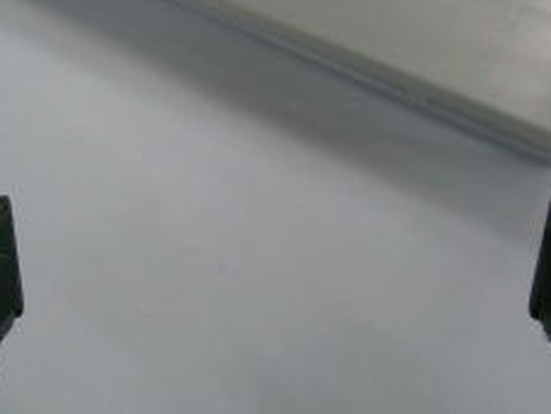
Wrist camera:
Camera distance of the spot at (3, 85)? ~24 cm
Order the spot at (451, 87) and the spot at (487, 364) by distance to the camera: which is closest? the spot at (487, 364)
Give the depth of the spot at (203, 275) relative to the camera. ~19 cm
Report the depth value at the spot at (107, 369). ~17 cm
